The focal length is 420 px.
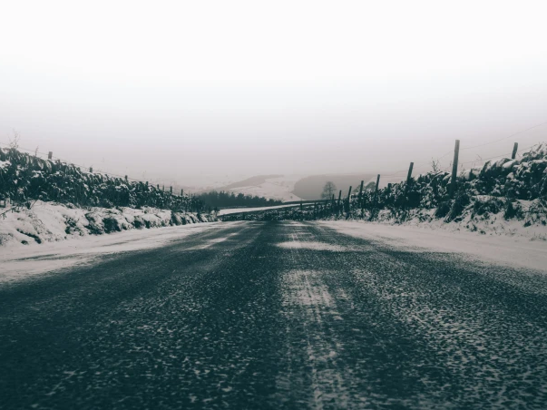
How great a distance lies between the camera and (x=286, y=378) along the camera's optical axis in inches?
88.8

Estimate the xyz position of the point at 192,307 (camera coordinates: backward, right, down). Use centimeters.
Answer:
(-401, -73, 95)

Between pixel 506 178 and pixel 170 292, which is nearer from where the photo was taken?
pixel 170 292

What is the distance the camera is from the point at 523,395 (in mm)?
1935

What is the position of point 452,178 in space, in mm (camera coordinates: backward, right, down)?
(-23540, 10333, -1541)

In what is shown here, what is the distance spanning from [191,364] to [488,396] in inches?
62.8

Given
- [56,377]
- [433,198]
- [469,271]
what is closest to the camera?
[56,377]

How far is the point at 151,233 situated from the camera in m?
17.6

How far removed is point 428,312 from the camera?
143 inches

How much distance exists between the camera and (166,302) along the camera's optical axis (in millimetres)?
4268

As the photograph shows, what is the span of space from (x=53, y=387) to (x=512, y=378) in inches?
92.4

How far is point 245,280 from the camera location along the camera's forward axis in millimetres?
5499

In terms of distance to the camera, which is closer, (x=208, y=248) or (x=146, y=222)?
(x=208, y=248)

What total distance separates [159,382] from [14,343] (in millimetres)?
1381

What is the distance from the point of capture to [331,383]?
217 cm

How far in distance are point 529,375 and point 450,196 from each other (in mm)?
22664

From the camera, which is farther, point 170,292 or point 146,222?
point 146,222

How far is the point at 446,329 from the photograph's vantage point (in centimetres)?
310

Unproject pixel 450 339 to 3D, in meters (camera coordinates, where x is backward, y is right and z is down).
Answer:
(-2.85, 1.24, 0.94)

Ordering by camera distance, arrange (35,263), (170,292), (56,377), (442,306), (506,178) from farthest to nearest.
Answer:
(506,178)
(35,263)
(170,292)
(442,306)
(56,377)

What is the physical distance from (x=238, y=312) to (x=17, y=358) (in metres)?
1.62

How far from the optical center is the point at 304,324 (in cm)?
335

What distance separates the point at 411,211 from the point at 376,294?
26613mm
